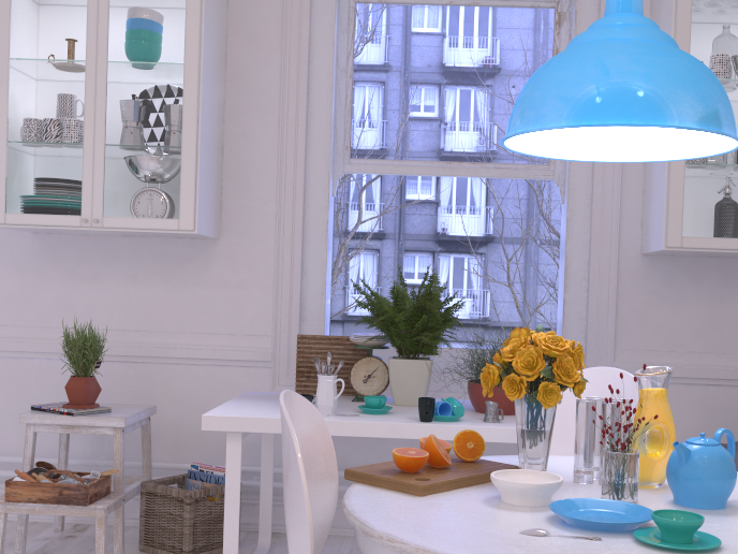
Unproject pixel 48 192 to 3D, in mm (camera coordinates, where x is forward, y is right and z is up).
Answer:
(3766, -1244, 326)

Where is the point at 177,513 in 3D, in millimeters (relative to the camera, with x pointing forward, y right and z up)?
(3578, -719, -890)

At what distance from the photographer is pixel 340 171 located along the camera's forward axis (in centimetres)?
422

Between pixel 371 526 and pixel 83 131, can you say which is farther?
pixel 83 131

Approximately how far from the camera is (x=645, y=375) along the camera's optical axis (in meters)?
2.06

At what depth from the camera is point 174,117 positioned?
3735 millimetres

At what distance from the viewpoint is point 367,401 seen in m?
3.24

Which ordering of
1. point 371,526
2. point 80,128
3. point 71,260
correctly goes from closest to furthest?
point 371,526 < point 80,128 < point 71,260

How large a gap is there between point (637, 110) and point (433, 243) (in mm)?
5378

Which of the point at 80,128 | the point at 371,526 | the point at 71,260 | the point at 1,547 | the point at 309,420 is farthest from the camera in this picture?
the point at 71,260

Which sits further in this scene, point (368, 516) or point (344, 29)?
point (344, 29)

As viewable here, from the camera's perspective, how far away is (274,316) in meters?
4.08

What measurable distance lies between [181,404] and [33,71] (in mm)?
1473

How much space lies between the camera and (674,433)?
208 cm

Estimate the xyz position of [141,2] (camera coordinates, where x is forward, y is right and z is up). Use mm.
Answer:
(3752, -879, 1057)

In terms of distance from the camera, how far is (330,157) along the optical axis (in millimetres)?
4129

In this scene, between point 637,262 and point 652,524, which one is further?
point 637,262

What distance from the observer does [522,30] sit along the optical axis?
165 inches

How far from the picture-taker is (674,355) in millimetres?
3970

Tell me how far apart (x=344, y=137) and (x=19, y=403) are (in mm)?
1824

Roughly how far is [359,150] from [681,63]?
89.6 inches

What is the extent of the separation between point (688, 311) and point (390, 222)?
12.1 feet

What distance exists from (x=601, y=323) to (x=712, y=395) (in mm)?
562
